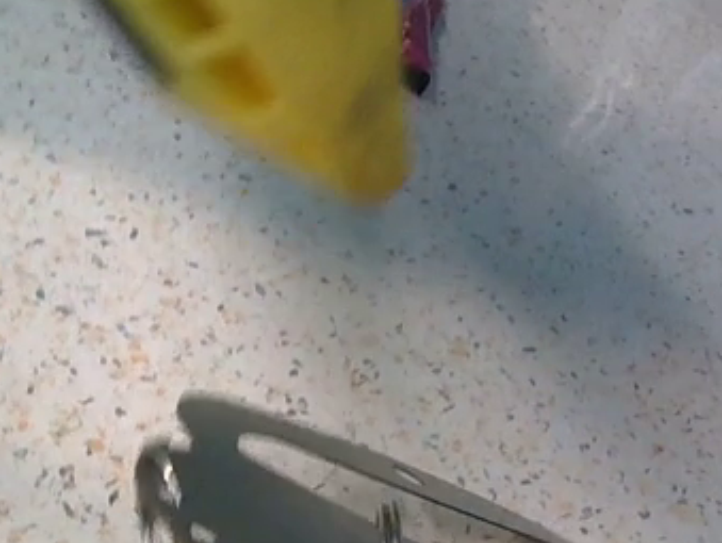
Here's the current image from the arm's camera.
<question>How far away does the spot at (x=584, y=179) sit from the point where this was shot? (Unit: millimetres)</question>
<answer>327mm</answer>
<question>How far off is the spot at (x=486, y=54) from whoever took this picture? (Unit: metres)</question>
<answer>0.375m</answer>
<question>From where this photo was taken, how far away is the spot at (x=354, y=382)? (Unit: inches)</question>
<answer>8.7in</answer>
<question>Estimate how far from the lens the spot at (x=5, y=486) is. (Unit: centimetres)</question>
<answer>17.4cm</answer>
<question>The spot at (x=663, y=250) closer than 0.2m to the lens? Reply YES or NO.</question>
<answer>NO</answer>
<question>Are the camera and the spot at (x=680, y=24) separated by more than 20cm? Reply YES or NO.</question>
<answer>YES</answer>
